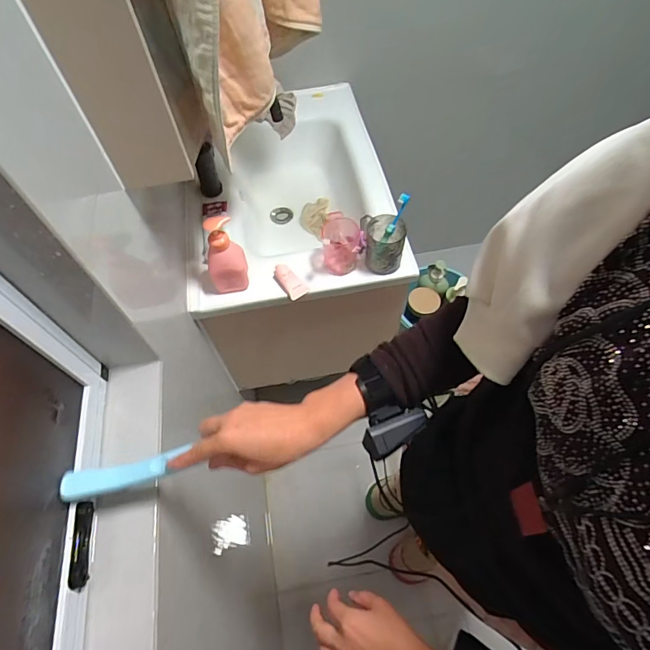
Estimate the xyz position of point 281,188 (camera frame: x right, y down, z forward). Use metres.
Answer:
(-0.117, -0.368, 1.138)

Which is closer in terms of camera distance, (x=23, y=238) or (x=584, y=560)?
(x=584, y=560)

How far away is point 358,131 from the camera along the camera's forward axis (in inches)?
42.96

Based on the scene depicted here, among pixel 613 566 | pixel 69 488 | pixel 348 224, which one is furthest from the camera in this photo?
pixel 348 224

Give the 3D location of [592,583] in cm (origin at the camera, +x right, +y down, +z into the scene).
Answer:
(16.7, 16.1, 26.3)

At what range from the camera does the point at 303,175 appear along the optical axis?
1.130 m

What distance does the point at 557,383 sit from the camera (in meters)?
0.288

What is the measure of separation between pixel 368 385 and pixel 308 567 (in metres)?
1.048

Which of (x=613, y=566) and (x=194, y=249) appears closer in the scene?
(x=613, y=566)

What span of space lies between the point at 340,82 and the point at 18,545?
1.182 metres

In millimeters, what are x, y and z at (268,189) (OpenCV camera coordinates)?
(-150, -360, 1124)

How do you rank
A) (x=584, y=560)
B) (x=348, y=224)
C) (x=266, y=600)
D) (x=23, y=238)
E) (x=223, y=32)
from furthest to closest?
(x=266, y=600) > (x=348, y=224) > (x=223, y=32) > (x=23, y=238) > (x=584, y=560)

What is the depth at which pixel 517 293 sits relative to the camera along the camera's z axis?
0.329 metres

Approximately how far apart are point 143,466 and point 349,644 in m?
0.309

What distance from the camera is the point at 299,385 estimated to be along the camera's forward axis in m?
1.224

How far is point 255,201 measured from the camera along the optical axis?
3.715 feet

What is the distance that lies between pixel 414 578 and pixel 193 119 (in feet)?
4.097

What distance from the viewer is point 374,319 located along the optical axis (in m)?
1.087

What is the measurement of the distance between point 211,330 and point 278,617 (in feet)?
2.652

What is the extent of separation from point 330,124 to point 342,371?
0.651 metres

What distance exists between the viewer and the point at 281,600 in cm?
117.2

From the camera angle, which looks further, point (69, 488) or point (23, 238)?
point (69, 488)

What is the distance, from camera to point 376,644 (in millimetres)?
466
